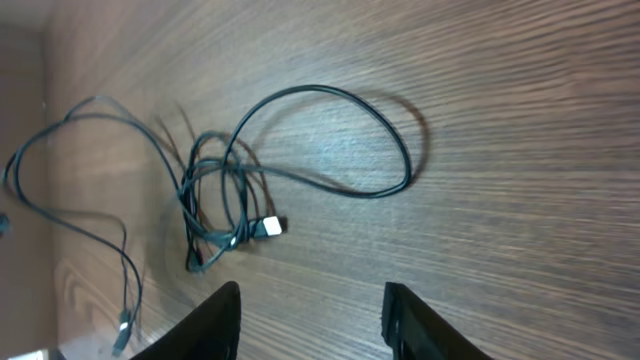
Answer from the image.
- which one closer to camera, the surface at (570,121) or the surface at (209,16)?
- It's the surface at (570,121).
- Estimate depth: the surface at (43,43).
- 78.1 centimetres from the camera.
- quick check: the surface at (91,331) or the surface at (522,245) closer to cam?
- The surface at (522,245), by the look of it.
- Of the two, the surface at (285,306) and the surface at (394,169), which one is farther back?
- The more distant is the surface at (285,306).
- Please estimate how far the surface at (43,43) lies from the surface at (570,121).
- My estimate is 105.2 centimetres.
